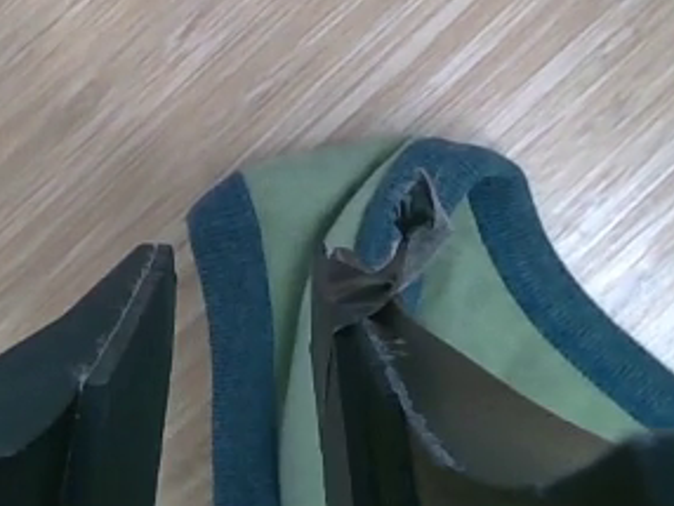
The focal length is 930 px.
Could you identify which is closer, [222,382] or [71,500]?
[71,500]

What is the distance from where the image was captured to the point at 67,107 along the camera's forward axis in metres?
0.222

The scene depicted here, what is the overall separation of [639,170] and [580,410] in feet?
0.193

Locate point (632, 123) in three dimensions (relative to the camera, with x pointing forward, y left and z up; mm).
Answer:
(227, -71, 32)

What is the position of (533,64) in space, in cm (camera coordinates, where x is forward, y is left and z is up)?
(22.5, -4.7, 4.6)

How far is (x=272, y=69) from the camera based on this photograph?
22.3 cm

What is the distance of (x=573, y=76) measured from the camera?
226 mm

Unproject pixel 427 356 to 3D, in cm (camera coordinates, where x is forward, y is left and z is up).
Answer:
(10.1, -0.9, -1.1)

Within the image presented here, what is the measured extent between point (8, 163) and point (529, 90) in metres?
0.129

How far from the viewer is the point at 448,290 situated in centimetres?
22.0

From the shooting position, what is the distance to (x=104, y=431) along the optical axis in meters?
0.086

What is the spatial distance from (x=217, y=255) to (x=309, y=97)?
0.146ft

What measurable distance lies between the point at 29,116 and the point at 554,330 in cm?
13.7

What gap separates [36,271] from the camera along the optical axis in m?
0.224

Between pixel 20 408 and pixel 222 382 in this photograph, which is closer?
pixel 20 408

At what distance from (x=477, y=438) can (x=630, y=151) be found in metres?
0.166

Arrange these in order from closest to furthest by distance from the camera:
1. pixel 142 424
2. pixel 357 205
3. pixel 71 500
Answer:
pixel 71 500
pixel 142 424
pixel 357 205

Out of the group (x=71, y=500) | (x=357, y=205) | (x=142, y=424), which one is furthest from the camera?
(x=357, y=205)

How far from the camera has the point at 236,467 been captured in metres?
0.223

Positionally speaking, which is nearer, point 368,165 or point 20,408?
point 20,408

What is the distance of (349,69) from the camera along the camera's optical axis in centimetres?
22.4

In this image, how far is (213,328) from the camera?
22.0cm
